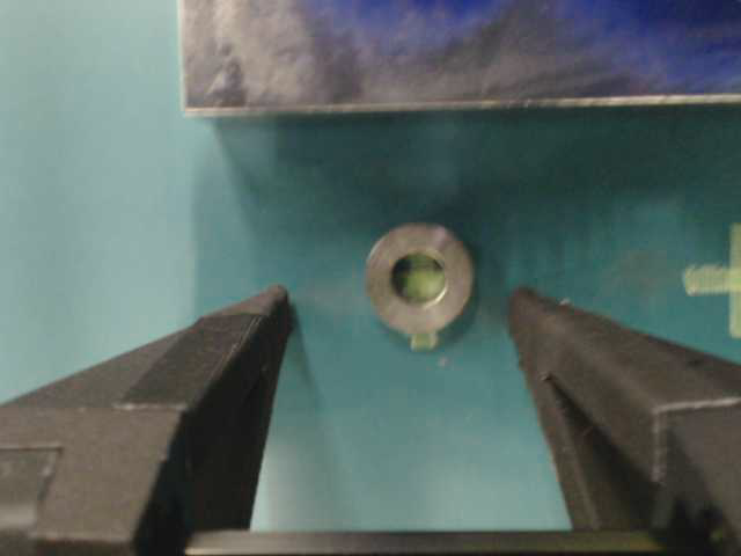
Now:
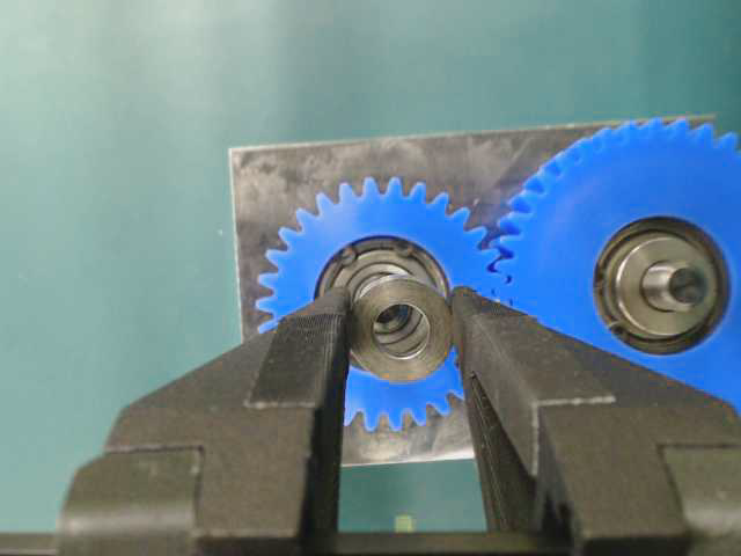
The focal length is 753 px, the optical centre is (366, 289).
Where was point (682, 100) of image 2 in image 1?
out of view
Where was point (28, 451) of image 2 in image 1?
out of view
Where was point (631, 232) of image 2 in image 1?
out of view
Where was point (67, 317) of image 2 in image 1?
out of view
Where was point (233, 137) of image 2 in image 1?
out of view
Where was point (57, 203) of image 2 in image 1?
out of view
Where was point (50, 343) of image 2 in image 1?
out of view
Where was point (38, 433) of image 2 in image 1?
out of view
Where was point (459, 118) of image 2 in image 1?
out of view
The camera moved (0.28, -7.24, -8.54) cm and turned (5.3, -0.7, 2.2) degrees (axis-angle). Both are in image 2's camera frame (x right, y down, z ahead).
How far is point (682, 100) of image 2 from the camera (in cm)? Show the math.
Match in image 1: out of view, so can't triangulate
Depth ≈ 24.4 cm
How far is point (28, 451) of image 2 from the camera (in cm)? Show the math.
Match in image 1: out of view, so can't triangulate
Depth ≈ 24.8 cm
